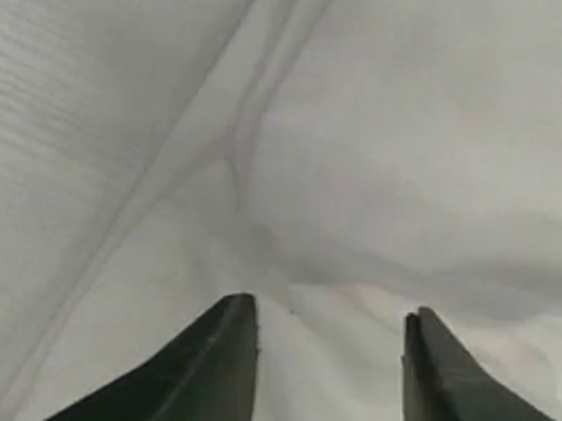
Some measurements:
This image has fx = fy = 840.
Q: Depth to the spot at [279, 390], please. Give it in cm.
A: 26.4 cm.
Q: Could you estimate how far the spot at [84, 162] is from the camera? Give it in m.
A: 0.230 m.
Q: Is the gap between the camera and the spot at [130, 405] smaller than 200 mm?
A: Yes.
